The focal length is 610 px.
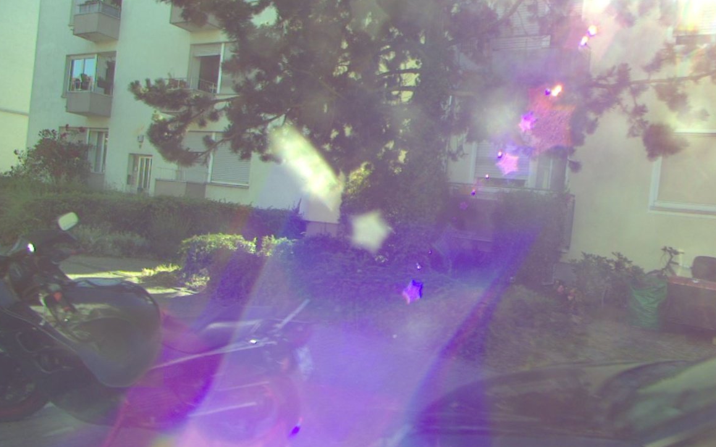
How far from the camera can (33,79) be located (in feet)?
110

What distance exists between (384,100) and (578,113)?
2.75 m

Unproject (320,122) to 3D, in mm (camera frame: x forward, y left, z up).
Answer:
(9532, 552, 1486)

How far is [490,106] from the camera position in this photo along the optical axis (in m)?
8.50

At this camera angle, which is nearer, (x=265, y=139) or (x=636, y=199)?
(x=265, y=139)

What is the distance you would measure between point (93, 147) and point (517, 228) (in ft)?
63.8

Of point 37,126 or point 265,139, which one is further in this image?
point 37,126

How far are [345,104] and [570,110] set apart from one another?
10.4 ft

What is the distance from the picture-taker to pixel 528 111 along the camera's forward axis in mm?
9888

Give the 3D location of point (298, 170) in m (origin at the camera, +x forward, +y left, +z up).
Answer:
(18.20, 1.67, 1.48)

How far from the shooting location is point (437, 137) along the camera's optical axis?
9.36 m

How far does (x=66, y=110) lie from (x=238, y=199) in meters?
9.26

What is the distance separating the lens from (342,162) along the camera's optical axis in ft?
34.3

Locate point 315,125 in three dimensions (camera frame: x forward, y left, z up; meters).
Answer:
(9.64, 0.63, 1.45)

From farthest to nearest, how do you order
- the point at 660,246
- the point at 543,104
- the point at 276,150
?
the point at 660,246 > the point at 276,150 > the point at 543,104

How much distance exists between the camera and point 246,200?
64.2 ft

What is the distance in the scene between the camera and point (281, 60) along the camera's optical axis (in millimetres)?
6854

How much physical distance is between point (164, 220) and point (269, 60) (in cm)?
814

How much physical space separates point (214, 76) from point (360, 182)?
10.8 meters

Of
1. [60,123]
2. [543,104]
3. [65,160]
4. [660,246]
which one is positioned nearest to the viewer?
[543,104]

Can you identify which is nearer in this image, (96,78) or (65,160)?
(65,160)

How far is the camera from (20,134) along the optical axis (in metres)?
33.5

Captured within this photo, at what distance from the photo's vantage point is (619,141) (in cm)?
1240
